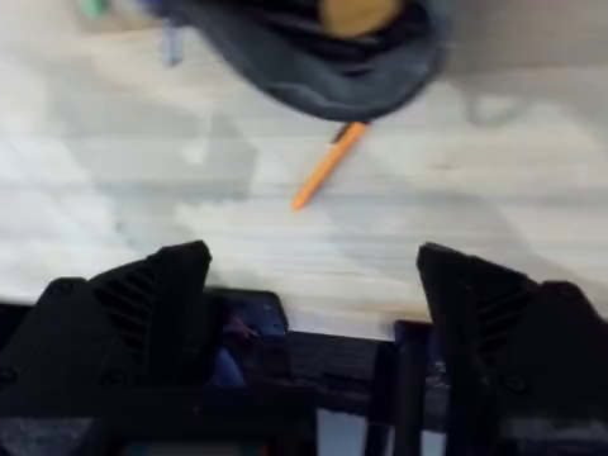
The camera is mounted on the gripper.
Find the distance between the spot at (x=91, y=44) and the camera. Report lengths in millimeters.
355 mm
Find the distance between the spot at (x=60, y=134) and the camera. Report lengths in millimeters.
433 mm
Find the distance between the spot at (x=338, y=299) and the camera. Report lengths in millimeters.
499 mm
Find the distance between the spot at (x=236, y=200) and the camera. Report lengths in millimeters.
434 mm
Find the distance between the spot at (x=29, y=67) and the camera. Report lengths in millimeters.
386 mm
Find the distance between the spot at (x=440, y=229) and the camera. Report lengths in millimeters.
394 mm
